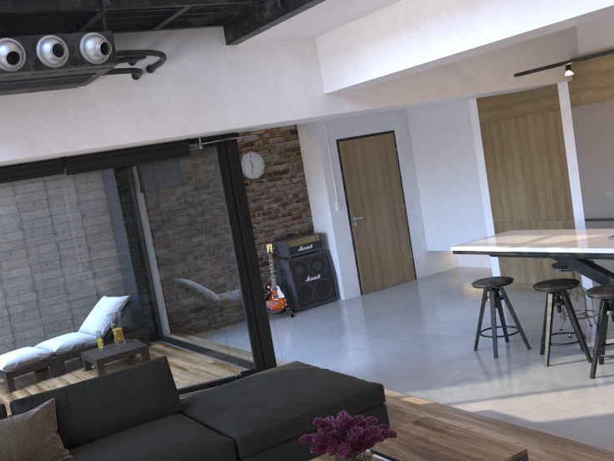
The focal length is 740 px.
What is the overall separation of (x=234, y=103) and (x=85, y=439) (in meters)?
2.67

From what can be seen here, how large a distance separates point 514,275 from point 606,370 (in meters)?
3.13

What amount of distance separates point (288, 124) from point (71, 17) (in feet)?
7.31

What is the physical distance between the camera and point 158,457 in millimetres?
3701

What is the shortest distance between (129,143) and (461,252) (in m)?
3.28

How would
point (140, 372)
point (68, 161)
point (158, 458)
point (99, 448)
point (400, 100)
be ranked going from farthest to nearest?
point (400, 100)
point (68, 161)
point (140, 372)
point (99, 448)
point (158, 458)

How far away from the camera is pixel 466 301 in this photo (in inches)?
340

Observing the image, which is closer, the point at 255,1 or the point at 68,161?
the point at 255,1

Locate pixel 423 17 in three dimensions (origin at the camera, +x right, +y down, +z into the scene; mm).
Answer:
(758, -1386, 4904)

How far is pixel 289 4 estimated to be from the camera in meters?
4.72

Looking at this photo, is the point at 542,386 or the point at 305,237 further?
the point at 305,237

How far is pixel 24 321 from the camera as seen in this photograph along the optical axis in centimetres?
571

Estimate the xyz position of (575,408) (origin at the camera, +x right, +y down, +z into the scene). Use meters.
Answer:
(1.79, 1.19, 4.98)

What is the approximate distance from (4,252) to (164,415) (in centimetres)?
221

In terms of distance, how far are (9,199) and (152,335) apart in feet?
5.12

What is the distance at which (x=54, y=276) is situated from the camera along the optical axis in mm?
5756

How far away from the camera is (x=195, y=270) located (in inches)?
239

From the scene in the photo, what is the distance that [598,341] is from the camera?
547cm

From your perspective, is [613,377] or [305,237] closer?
[613,377]

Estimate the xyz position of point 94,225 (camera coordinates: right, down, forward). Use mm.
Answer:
(-1707, -41, 5825)

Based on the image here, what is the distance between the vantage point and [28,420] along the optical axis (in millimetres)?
3839

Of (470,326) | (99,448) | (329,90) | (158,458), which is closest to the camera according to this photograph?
(158,458)

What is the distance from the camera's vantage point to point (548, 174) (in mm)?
8036
